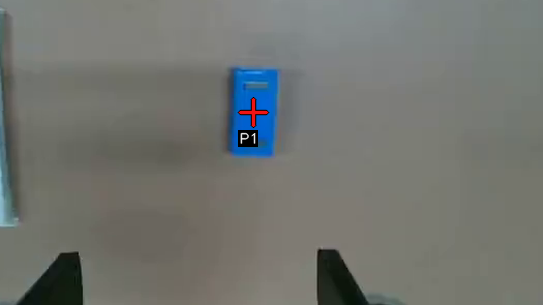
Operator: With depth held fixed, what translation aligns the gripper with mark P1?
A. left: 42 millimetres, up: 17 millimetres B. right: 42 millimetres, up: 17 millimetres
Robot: B
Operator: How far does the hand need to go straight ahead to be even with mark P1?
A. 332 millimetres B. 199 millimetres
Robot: A
